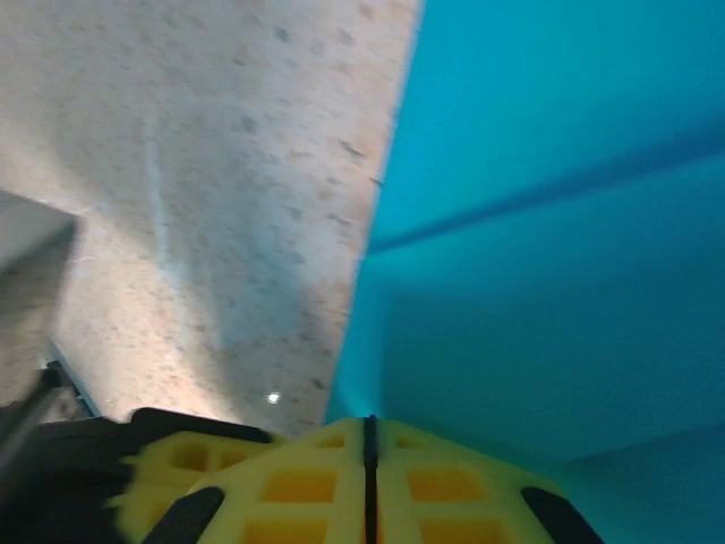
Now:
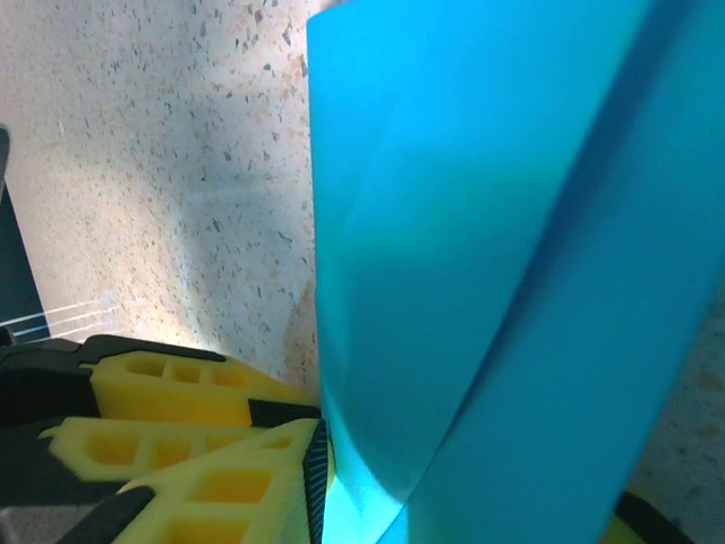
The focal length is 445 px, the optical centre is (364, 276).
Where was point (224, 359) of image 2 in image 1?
moved
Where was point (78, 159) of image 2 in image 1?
[55, 21]
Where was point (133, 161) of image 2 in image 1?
[135, 31]
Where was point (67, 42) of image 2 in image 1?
out of view
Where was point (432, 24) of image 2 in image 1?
out of view
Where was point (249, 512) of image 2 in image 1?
on the gripper
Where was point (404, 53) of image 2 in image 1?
out of view
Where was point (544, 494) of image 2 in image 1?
on the gripper
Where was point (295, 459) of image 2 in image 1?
on the gripper
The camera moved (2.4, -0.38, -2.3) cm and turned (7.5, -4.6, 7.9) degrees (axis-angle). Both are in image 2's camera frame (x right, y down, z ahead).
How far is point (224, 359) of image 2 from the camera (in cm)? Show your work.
Same point in image 1: it moved, so can't triangulate
Estimated depth ≈ 13.6 cm
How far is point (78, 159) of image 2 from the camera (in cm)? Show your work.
Same point in image 1: (55, 21)
Lens distortion: small
Without the rotation = (55, 21) rotated by (-7.5, 4.6, -7.9) degrees = (96, 140)
Disparity in y = 140 - 159 = -19 px
Pixels from centre = 140 - 276 = -136 px
Depth = (focal length * move down - pixels from centre * move ahead) / disparity = (445 * (-0.38) - (-136) * (-2.3)) / (-19) = (-169.1 - 312.8) / (-19) = -481.9 / (-19) = 25.4 cm
